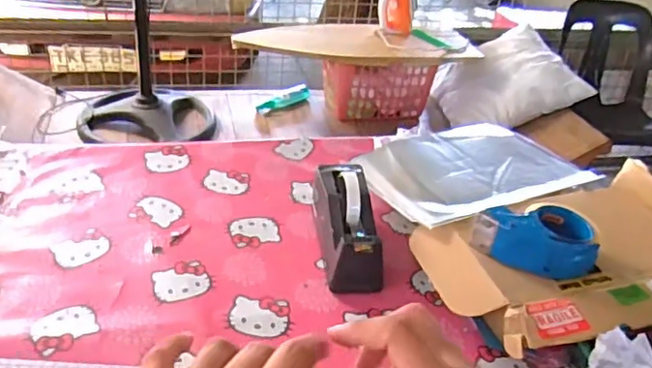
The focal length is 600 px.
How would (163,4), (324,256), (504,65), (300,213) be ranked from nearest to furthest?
1. (324,256)
2. (300,213)
3. (504,65)
4. (163,4)

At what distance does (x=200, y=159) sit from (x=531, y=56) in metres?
1.385

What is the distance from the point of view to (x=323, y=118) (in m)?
2.028

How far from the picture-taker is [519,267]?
2.641ft

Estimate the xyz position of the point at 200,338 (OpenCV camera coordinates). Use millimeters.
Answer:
(-158, 195, 755)

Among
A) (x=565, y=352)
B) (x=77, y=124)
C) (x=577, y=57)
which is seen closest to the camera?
(x=565, y=352)

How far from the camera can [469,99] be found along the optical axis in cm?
208.4

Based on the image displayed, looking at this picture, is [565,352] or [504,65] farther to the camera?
[504,65]

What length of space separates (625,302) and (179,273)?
606 mm

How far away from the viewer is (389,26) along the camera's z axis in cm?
199.5

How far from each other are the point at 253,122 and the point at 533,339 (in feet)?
4.389

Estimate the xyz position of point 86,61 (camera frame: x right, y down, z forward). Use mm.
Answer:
(-1063, -543, 2651)

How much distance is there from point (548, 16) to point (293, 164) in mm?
1845

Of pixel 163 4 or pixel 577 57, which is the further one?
pixel 163 4

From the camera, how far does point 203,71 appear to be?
81.54 inches

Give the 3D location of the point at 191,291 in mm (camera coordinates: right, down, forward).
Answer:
(-186, 149, 824)

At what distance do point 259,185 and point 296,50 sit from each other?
953mm

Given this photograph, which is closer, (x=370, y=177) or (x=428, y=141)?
(x=370, y=177)

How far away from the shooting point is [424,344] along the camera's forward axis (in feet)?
1.022

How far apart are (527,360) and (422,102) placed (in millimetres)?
1369

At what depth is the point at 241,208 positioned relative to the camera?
38.95 inches

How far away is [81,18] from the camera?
6.225 feet

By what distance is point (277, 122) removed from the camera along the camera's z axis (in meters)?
1.936
